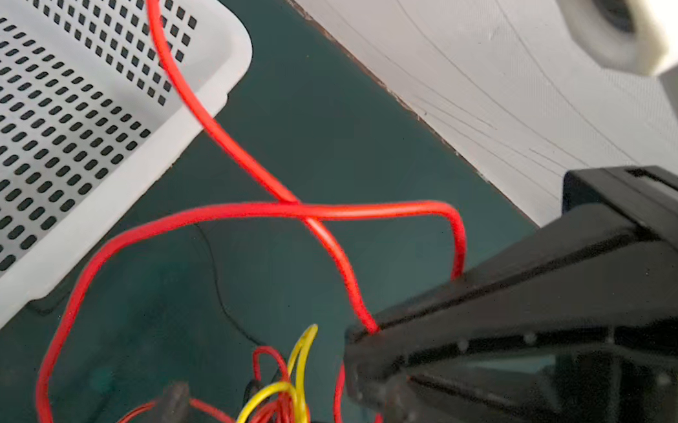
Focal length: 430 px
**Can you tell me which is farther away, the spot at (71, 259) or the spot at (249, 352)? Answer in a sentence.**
The spot at (249, 352) is the farther one.

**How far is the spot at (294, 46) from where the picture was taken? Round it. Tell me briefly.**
Estimated at 0.45 metres.

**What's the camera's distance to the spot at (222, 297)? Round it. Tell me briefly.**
Depth: 0.31 metres.

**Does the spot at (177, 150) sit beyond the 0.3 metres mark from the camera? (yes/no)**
no

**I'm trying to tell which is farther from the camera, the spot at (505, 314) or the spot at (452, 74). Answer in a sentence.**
It would be the spot at (452, 74).

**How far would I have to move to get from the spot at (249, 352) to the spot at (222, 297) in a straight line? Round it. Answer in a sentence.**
I'd say 0.04 metres.

